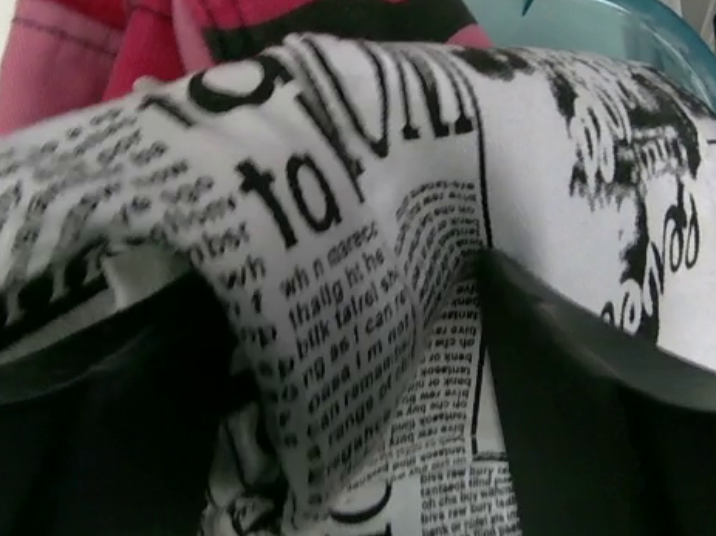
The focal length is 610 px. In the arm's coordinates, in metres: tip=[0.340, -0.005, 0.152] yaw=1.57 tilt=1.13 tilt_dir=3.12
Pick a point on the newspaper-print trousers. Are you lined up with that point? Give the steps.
Newspaper-print trousers: pixel (344, 162)
Where the gripper would land if lowered straight down: (359, 264)
Gap right in the image ≈ -0.005 m
Gap up in the image ≈ 0.012 m
Image right, in the arm's axes = (cos(yaw), sin(yaw)) = (cos(1.57), sin(1.57)) = (0.001, 1.000)
Image up, in the arm's axes = (-sin(yaw), cos(yaw)) = (-1.000, 0.001)
Move = gap right × image right + gap up × image up = -0.005 × (0.001, 1.000) + 0.012 × (-1.000, 0.001) = (-0.012, -0.005) m
Target = tip + move = (0.340, -0.005) + (-0.012, -0.005) = (0.328, -0.010) m
Distance to move = √((-0.012)² + (-0.005)²) = 0.013 m
Lined up (within 0.02 m)? 0.013 < 0.02, so yes
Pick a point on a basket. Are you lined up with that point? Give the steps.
Basket: pixel (606, 0)
Where the gripper would land if lowered straight down: (359, 264)
Gap right in the image ≈ 0.092 m
Gap up in the image ≈ 0.105 m
Image right, in the arm's axes = (cos(yaw), sin(yaw)) = (cos(1.57), sin(1.57)) = (0.001, 1.000)
Image up, in the arm's axes = (-sin(yaw), cos(yaw)) = (-1.000, 0.001)
Move = gap right × image right + gap up × image up = 0.092 × (0.001, 1.000) + 0.105 × (-1.000, 0.001) = (-0.105, 0.092) m
Target = tip + move = (0.340, -0.005) + (-0.105, 0.092) = (0.235, 0.087) m
Distance to move = √((-0.105)² + 0.092²) = 0.140 m
Lined up (within 0.02 m)? 0.140 ≥ 0.02, so no
